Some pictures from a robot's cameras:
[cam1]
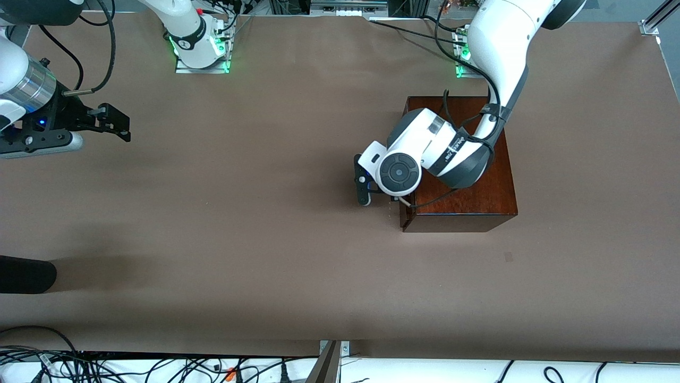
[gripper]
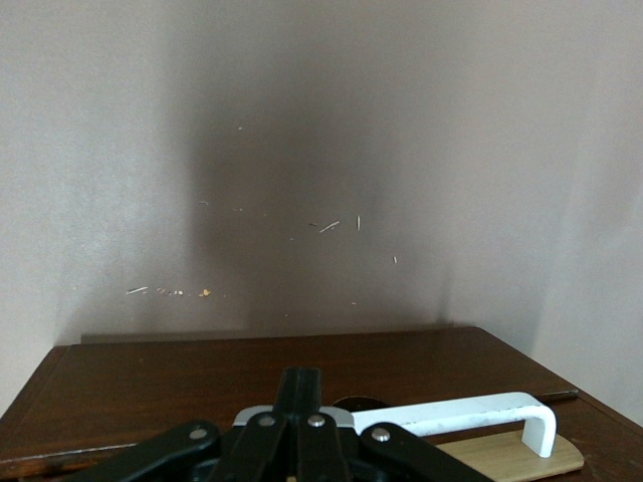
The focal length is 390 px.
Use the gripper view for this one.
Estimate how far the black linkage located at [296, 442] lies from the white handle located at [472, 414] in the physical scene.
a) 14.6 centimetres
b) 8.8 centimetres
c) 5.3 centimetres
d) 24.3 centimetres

b) 8.8 centimetres

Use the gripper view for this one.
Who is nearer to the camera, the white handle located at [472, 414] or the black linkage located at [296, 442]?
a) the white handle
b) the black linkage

b) the black linkage

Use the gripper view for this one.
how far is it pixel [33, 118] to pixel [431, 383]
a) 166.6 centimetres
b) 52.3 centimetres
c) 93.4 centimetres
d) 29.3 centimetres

d) 29.3 centimetres

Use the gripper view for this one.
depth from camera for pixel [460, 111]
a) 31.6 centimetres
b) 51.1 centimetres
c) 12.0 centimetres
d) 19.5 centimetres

a) 31.6 centimetres

